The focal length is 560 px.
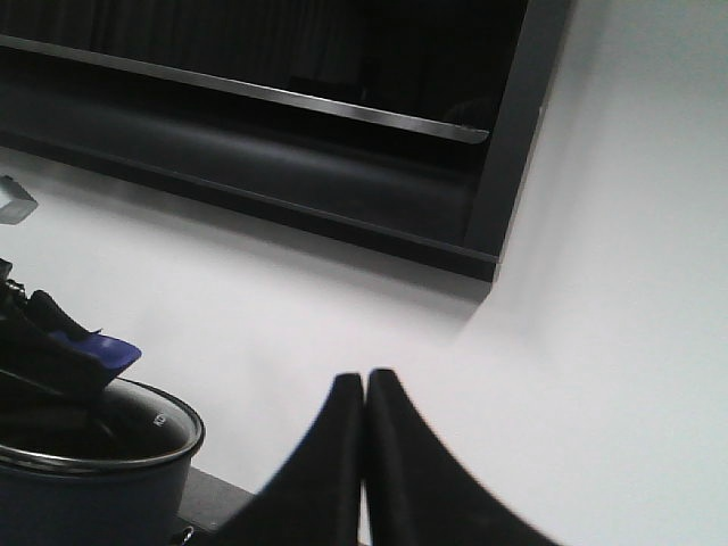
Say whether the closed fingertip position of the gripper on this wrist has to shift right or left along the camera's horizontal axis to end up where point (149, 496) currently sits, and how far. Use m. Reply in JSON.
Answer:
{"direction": "left", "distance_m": 0.137}

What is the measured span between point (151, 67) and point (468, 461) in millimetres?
551

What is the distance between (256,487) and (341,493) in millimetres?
640

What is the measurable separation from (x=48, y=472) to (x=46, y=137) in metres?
0.505

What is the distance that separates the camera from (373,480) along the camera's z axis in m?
0.083

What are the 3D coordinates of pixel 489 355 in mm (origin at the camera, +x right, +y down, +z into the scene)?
(128, 100, 589)

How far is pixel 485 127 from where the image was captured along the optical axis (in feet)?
1.774

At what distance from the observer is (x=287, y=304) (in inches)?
25.49

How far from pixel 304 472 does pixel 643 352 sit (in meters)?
0.555

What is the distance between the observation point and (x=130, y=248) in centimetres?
70.6

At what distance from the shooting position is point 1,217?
380 millimetres

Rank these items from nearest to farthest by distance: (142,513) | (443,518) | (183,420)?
(443,518)
(142,513)
(183,420)

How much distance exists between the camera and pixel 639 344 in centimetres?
55.2

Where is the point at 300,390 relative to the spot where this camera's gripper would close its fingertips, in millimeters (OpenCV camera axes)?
(-78, 117, 523)

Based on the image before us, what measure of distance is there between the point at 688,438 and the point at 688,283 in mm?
148

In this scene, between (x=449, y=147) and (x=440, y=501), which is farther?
(x=449, y=147)

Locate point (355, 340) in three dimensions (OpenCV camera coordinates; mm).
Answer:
(-15, 90, 626)

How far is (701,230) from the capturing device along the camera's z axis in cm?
54.0

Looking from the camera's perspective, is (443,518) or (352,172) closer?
(443,518)

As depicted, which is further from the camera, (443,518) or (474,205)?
(474,205)

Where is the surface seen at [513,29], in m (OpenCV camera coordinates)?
(0.140, -0.223, 0.540)

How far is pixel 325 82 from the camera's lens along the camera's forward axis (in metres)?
0.610

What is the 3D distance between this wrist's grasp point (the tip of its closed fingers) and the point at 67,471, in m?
0.273

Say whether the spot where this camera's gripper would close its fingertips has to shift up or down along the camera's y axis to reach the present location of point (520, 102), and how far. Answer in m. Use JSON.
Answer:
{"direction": "up", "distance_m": 0.176}

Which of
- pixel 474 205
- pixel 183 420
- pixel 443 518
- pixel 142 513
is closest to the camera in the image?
pixel 443 518

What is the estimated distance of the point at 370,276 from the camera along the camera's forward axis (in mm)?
625

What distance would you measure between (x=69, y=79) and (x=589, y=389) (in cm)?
69.7
